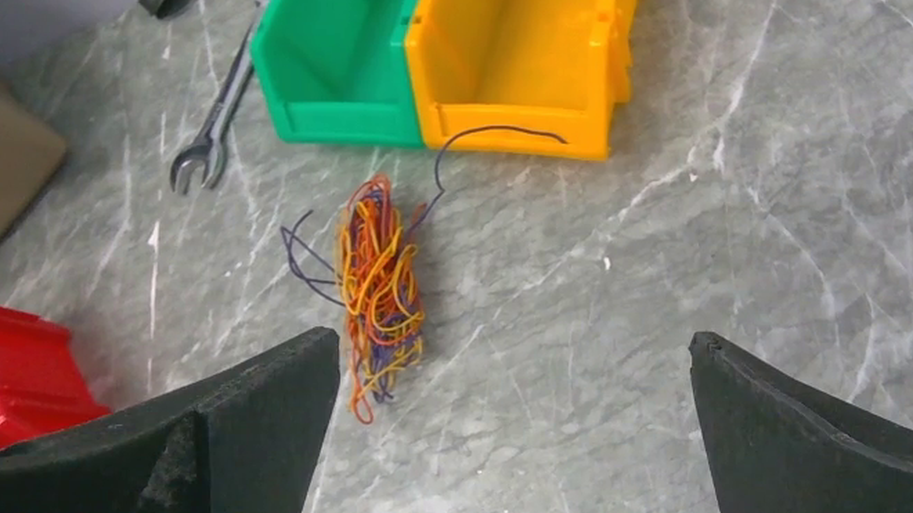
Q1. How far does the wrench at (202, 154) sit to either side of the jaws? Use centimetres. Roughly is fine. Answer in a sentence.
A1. Measured sideways from the fingers, the position of the wrench at (202, 154) is 26 cm to the left.

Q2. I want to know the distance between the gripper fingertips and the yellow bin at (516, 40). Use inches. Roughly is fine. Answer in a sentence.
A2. The yellow bin at (516, 40) is located 13 in from the end effector's fingertips.

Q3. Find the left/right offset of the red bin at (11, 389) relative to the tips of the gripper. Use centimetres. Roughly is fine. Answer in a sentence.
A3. Laterally, the red bin at (11, 389) lies away from the gripper tips by 32 cm to the left.

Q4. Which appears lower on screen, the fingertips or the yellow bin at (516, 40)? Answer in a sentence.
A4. The fingertips are lower in the photo.

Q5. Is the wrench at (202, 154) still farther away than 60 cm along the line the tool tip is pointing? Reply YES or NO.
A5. NO

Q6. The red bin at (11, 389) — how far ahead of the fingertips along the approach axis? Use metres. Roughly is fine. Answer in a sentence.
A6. In the gripper's forward direction, the gap from the tips to the red bin at (11, 389) measures 0.09 m.

